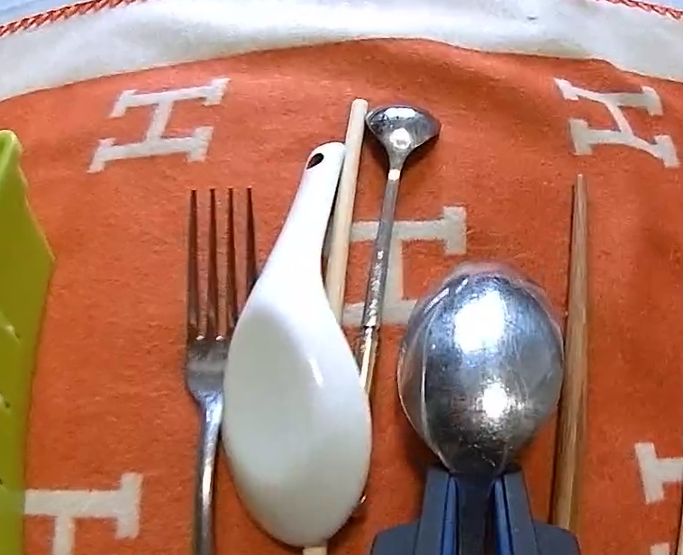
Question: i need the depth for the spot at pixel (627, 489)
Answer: Approx. 0.120 m

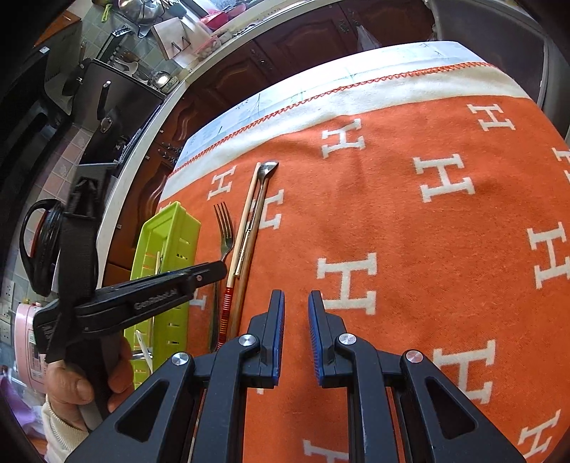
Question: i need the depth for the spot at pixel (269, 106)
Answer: Approx. 0.322 m

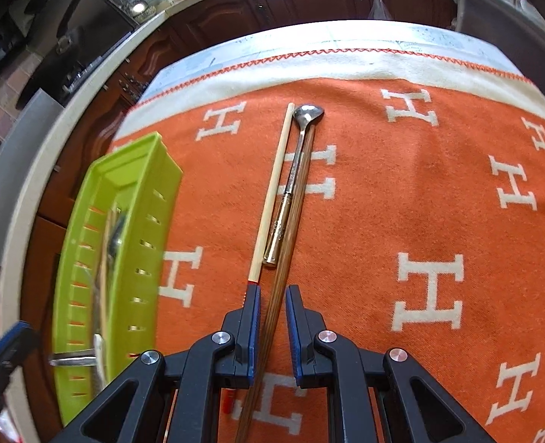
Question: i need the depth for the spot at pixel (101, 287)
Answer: Approx. 0.173 m

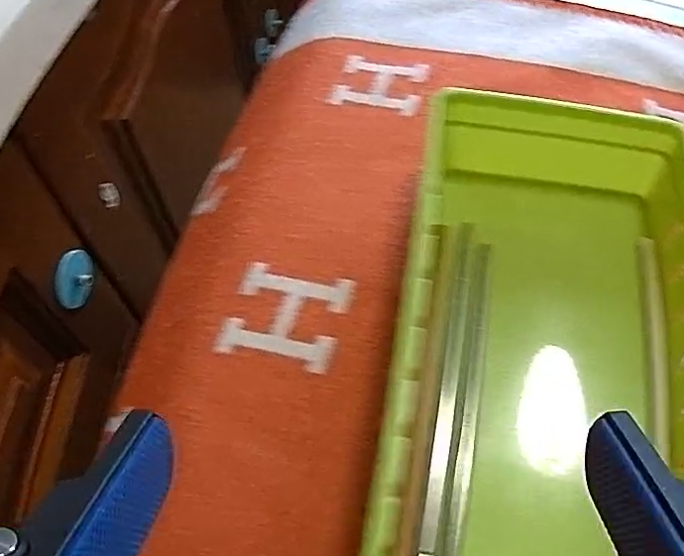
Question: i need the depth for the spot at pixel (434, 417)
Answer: Approx. 0.223 m

